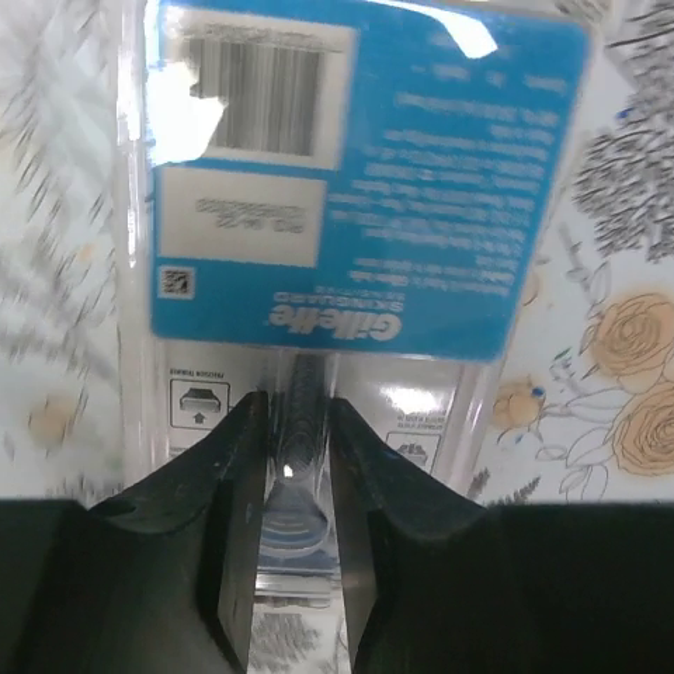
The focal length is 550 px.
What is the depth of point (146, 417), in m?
0.153
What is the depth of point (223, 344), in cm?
13.9
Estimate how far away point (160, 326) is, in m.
0.137
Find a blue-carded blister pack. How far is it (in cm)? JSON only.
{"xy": [343, 164], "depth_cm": 11.4}
